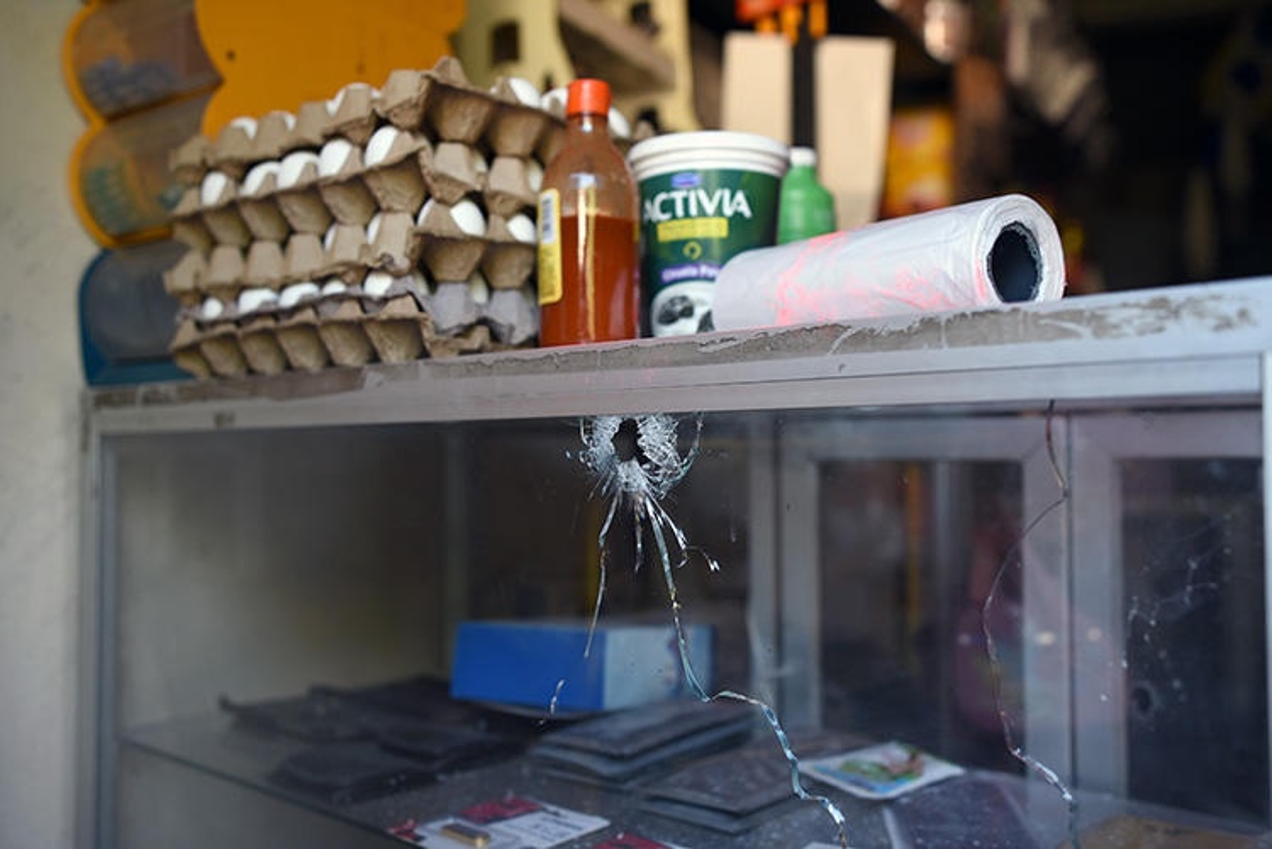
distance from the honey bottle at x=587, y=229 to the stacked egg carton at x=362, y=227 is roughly 17.9 cm
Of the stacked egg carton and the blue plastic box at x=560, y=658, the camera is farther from the blue plastic box.
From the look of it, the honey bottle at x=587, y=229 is 109.0 cm from the camera.
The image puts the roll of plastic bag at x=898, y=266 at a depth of 93.3 cm.
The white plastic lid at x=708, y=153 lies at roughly 110.1 cm from the camera.
